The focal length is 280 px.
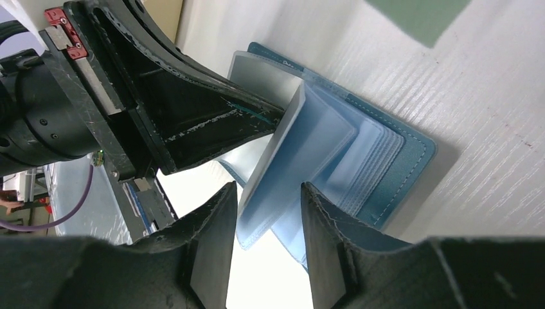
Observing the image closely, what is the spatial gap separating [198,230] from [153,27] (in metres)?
0.14

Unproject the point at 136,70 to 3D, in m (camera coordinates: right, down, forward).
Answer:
(-0.072, -0.045, 0.147)

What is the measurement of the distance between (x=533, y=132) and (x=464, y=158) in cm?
2.5

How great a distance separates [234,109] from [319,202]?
0.09 meters

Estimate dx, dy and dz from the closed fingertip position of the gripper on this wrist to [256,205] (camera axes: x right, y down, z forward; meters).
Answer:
(-0.008, 0.014, 0.021)

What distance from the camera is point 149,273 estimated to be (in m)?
0.05

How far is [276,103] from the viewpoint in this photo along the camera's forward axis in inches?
7.46

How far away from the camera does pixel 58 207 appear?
0.78 metres

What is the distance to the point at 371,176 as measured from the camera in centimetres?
14.2

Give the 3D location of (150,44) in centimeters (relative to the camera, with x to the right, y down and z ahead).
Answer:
(-6.2, -5.7, 14.3)

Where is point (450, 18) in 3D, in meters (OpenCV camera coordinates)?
(0.085, -0.065, 0.130)

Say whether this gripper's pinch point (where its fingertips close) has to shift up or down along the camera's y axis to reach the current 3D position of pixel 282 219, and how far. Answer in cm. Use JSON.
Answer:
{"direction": "down", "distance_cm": 2.4}

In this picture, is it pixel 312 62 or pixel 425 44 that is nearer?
pixel 425 44

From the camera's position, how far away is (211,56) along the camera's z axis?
0.873 ft

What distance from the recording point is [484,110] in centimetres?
12.1

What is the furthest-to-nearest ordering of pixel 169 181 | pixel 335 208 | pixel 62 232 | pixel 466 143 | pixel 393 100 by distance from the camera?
pixel 62 232 > pixel 169 181 > pixel 393 100 > pixel 466 143 > pixel 335 208

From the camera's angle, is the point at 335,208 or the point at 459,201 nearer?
the point at 335,208

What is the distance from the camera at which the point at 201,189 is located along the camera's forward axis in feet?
0.92

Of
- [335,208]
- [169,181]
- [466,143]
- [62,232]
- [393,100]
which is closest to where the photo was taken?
[335,208]

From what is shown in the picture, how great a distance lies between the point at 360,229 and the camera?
0.08 metres

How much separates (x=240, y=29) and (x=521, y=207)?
0.22 m

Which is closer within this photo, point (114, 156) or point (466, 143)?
point (466, 143)

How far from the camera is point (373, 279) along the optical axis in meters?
0.05

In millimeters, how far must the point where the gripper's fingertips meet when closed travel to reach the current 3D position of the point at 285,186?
16

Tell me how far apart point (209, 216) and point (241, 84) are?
0.432 feet

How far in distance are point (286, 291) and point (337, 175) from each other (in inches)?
4.09

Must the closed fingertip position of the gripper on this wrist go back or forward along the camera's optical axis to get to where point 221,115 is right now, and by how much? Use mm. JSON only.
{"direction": "forward", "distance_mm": 25}
